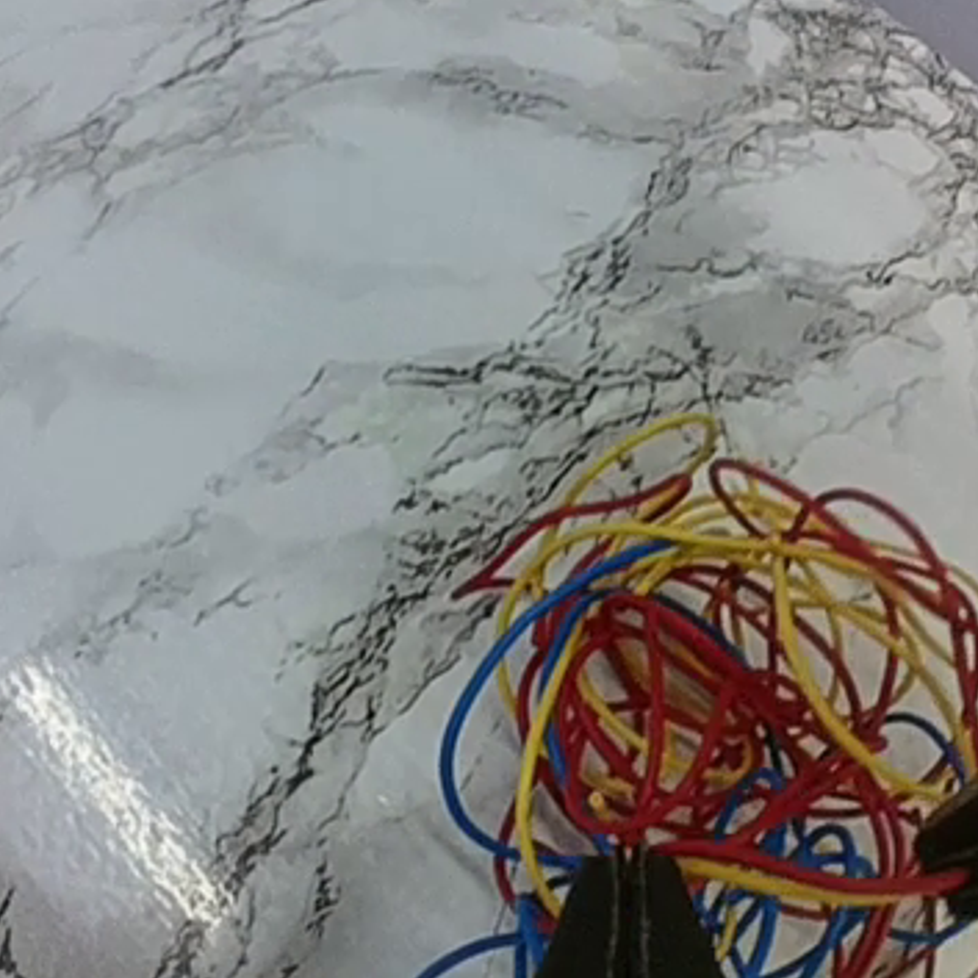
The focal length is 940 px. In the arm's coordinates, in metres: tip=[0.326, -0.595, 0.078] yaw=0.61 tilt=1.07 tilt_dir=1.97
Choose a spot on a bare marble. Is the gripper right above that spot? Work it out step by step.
Bare marble: pixel (256, 148)
Going straight down, the gripper lands at: (498, 923)
Error right in the picture ≈ -0.073 m
Error up in the picture ≈ 0.167 m
Picture right, in the arm's axes = (cos(yaw), sin(yaw)) = (cos(0.61), sin(0.61)) = (0.820, 0.573)
Picture up, in the arm's axes = (-sin(yaw), cos(yaw)) = (-0.573, 0.820)
Move = error right × picture right + error up × picture up = -0.073 × (0.820, 0.573) + 0.167 × (-0.573, 0.820) = (-0.156, 0.095) m
New position = tip + move = (0.326, -0.595) + (-0.156, 0.095) = (0.170, -0.500) m
Distance to move = √((-0.156)² + 0.095²) = 0.183 m
Lined up (within 0.02 m)? 0.183 ≥ 0.02, so no
